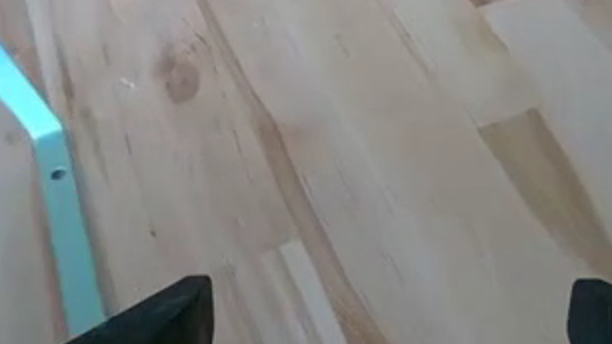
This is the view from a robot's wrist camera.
Query: Would you say the point at (x=205, y=83) is behind the point at (x=577, y=193), depth-wise, from the camera's view?
Result: yes
Query: Distance of the point at (x=423, y=169) from the lens? Measure in m. Answer in a sentence.
Result: The camera is 0.289 metres from the point at (x=423, y=169).
Query: Distance of the point at (x=207, y=255) from the lens? Measure in m. Tell me briefly.
Result: 0.276 metres, roughly.
Query: Tell me the distance from the camera to the point at (x=365, y=81). Measure in m. Tell me briefly.
Result: Depth: 0.323 metres.
